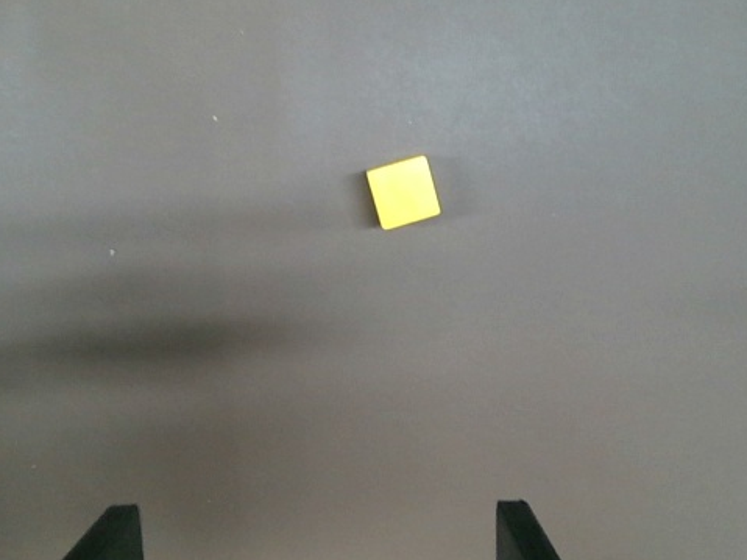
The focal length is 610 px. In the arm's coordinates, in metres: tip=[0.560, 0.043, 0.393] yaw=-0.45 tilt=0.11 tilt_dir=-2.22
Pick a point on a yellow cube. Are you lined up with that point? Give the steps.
Yellow cube: pixel (403, 187)
Where the gripper would land: (352, 260)
Gap right in the image: about 0.043 m
Gap up in the image: about 0.067 m
Image right, in the arm's axes = (cos(yaw), sin(yaw)) = (cos(-0.45), sin(-0.45)) = (0.900, -0.435)
Image up, in the arm's axes = (-sin(yaw), cos(yaw)) = (0.435, 0.900)
Move = gap right * image right + gap up * image up = 0.043 * (0.900, -0.435) + 0.067 * (0.435, 0.900) = (0.068, 0.042) m
Goal = tip + move = (0.560, 0.043) + (0.068, 0.042) = (0.628, 0.085) m
Distance to move = sqrt(0.068^2 + 0.042^2) = 0.080 m
Lined up (within 0.02 m)? 0.080 >= 0.02, so no
